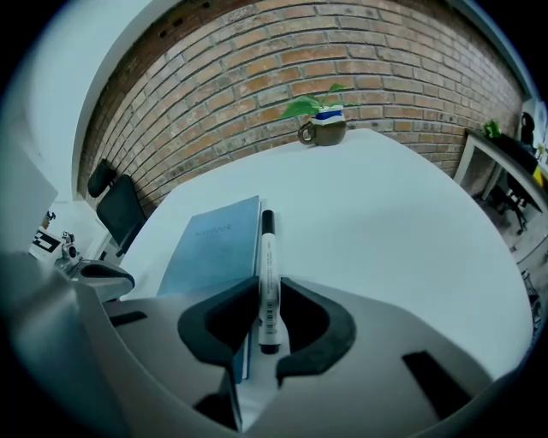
Input: quick q: pixel (184, 293) under 6 cm from the cam? True or false?
Output: False.
Input: quick q: pixel (318, 105) under 10 cm from the cam? True or false?
Output: False.
Input: quick q: the marker @ (267, 243) under 9 cm from the cam? True or false?
Output: False.
